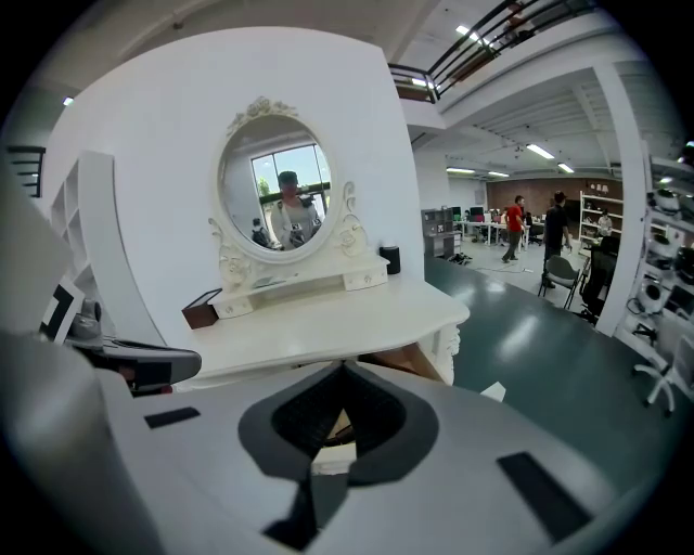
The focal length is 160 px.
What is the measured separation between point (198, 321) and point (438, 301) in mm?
872

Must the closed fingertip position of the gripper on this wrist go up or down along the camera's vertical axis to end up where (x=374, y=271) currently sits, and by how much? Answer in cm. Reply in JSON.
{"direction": "up", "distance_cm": 9.3}

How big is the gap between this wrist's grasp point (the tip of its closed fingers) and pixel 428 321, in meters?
0.34

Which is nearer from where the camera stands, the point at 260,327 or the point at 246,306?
the point at 260,327

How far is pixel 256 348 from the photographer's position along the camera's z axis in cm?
38.2

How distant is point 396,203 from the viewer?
671 millimetres

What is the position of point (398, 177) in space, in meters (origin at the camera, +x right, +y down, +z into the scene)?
(0.234, -0.471, 0.640)

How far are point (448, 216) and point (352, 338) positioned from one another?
439.6 centimetres

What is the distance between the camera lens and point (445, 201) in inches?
138.45

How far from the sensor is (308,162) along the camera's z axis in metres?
0.56

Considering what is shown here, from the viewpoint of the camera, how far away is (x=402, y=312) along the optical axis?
0.42 metres

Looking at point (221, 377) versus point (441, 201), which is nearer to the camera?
point (221, 377)

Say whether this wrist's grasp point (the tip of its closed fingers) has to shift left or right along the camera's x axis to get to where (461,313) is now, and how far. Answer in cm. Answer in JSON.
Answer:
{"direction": "right", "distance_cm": 30.2}

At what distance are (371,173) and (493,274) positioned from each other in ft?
10.13

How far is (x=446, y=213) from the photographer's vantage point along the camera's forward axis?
137.04 inches

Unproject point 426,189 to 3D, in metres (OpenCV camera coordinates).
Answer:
(1.927, -2.233, 3.375)

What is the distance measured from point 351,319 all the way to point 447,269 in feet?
9.66

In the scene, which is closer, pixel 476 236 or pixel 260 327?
pixel 260 327

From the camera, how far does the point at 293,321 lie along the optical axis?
0.48 meters

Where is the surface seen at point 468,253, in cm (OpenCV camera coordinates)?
(303.2, -72.5, 345.8)

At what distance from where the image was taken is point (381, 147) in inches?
22.89

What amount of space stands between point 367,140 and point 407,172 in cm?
23.1

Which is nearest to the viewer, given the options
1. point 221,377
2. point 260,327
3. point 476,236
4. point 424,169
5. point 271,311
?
point 221,377

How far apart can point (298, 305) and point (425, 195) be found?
13.525 ft

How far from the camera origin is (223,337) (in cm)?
44.8

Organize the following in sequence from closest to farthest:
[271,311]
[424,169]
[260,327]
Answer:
[260,327], [271,311], [424,169]

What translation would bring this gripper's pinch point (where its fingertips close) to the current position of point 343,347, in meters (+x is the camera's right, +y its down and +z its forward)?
(0.001, 0.090, 0.240)
